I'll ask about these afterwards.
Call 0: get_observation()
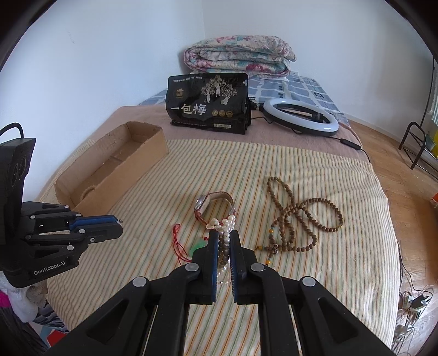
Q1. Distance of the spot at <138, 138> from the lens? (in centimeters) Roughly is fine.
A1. Approx. 40 cm

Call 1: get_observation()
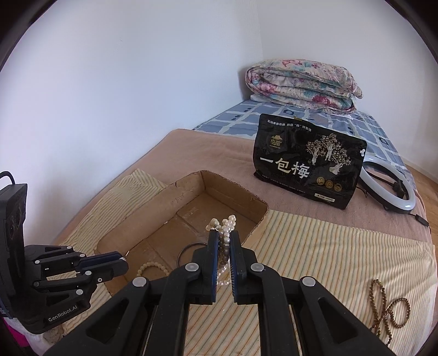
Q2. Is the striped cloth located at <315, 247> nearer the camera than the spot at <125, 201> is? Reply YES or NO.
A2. YES

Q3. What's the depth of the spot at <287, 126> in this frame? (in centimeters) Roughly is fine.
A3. Approx. 31 cm

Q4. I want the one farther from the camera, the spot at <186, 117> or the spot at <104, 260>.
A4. The spot at <186, 117>

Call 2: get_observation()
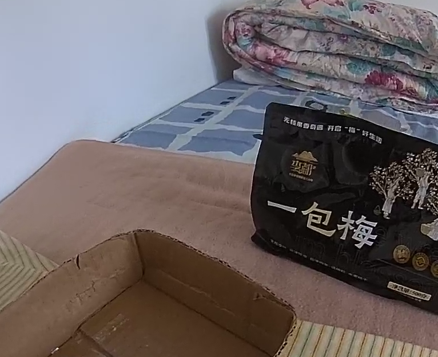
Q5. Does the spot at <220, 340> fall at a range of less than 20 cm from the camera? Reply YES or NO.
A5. NO

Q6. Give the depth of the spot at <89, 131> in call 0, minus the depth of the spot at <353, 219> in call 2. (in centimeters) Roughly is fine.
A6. 20 cm

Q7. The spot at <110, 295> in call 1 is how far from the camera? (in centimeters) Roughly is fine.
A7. Approx. 21 cm

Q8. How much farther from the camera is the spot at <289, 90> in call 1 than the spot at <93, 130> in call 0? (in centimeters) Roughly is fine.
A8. 30 cm

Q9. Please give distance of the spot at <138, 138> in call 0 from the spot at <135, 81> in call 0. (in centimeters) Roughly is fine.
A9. Approx. 55 cm

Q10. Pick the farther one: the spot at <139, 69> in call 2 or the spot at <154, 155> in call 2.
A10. The spot at <139, 69> in call 2

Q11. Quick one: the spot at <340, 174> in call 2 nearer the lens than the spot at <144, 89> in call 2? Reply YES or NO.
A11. YES

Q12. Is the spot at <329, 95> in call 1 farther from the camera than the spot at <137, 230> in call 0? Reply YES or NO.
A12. YES

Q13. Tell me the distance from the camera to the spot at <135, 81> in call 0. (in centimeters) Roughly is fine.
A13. Approx. 66 cm

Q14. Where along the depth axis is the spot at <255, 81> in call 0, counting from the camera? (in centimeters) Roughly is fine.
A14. Approx. 85 cm

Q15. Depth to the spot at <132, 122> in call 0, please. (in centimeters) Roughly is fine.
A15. Approx. 37 cm

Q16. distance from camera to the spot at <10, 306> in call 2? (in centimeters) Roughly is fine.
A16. Approx. 22 cm

